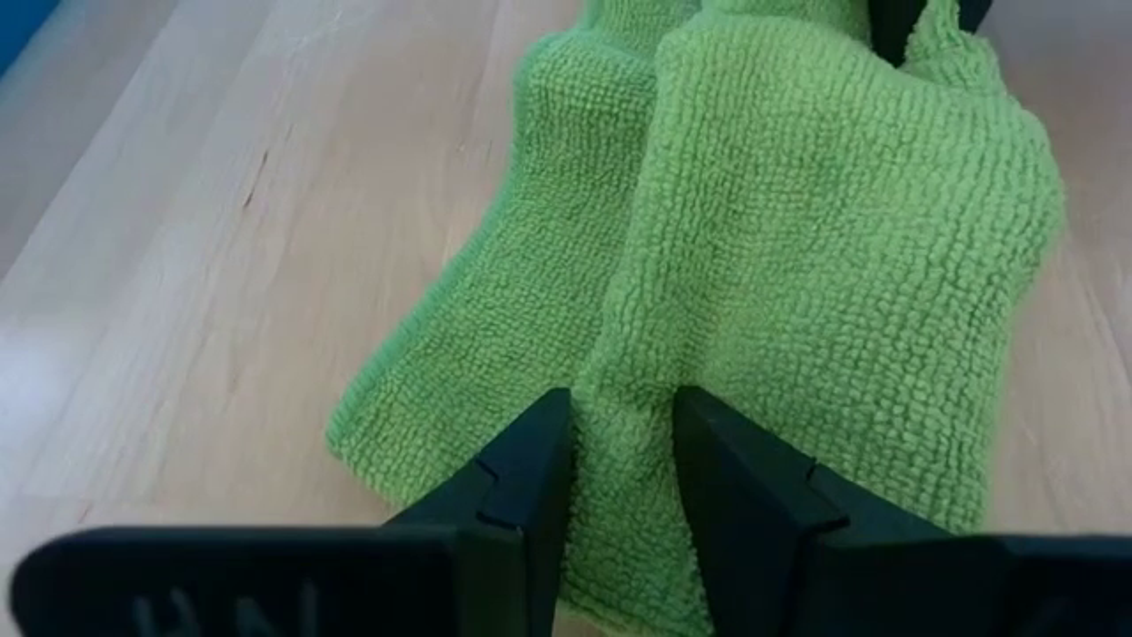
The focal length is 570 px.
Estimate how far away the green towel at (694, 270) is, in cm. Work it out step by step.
Real size ~ 11.1 cm
Edge pixels: (507, 170), (991, 429)
Apparent size = sqrt((991 - 507)**2 + (429 - 170)**2) = 549 px
Depth = focal length * real size / apparent size = 570 * 11.1 / 549 = 11.5 cm
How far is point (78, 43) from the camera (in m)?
0.202
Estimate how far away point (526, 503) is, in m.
0.063
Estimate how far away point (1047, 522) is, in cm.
8.6
